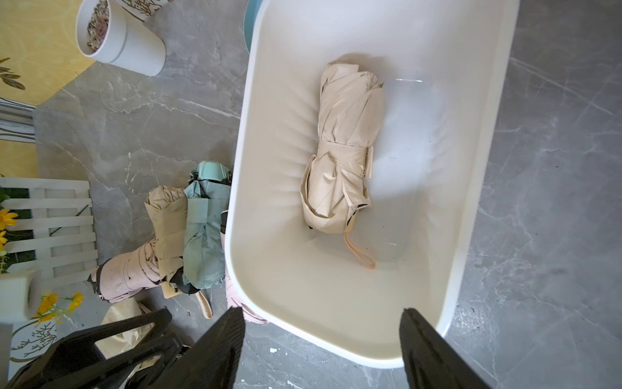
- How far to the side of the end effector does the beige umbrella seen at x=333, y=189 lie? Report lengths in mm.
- right: 17 mm
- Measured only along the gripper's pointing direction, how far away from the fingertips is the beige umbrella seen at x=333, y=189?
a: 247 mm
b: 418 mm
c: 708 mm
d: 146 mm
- d
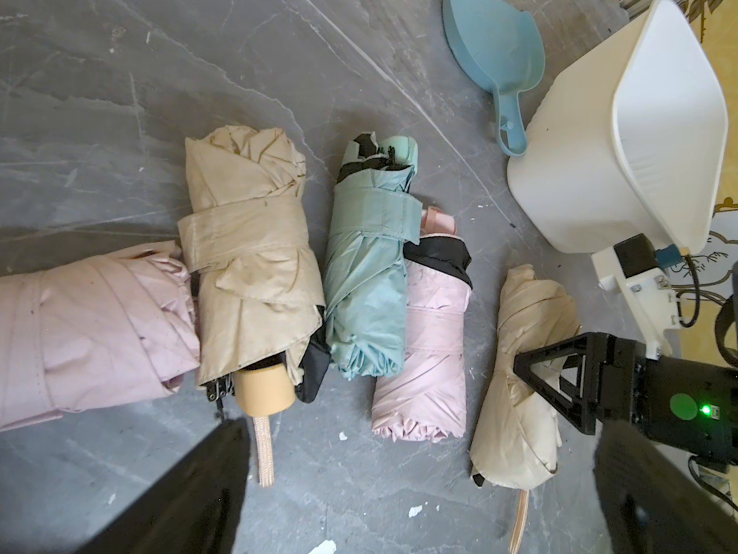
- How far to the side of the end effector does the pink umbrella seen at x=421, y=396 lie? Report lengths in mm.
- right: 3 mm
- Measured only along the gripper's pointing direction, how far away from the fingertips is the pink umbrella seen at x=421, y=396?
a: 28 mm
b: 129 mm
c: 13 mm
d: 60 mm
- b
